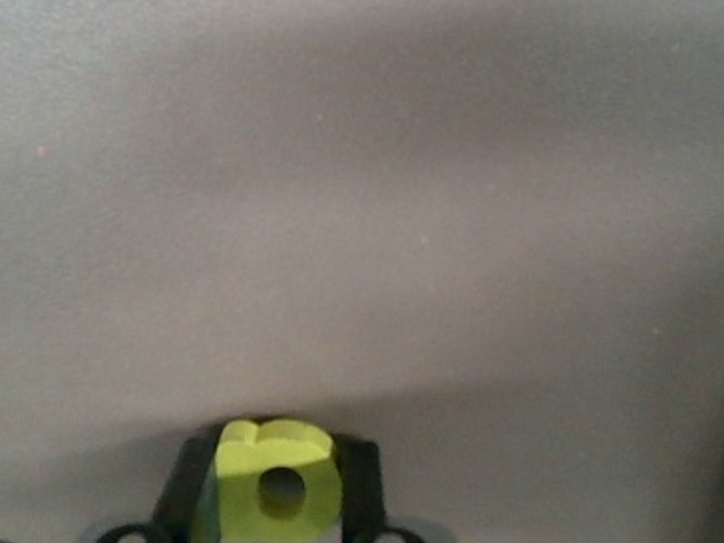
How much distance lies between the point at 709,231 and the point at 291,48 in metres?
0.088

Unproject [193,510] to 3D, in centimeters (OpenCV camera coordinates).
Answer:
(-2.9, 4.1, 13.5)

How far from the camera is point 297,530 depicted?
15.6 centimetres

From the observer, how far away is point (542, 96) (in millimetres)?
142

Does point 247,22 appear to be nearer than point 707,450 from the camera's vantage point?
Yes

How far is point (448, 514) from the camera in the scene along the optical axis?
171 millimetres

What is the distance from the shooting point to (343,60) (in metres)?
0.140

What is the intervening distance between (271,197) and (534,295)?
0.055m

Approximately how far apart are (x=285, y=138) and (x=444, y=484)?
0.081 m

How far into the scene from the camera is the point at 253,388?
0.161 meters

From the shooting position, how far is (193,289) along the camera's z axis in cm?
15.4

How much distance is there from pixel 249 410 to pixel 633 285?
8.2cm

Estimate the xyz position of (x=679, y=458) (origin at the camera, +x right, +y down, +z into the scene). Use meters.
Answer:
(0.066, 0.039, 0.167)

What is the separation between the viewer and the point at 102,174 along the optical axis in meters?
0.146

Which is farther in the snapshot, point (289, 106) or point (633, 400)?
point (633, 400)

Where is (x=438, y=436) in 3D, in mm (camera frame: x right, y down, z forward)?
(16, 34, 165)

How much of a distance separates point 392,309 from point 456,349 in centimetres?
1.6

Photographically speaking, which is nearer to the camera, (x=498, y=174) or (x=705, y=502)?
(x=498, y=174)

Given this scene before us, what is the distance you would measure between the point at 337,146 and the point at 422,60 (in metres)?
0.022

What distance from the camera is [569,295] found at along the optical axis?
155mm

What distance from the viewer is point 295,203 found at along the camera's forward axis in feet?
0.487
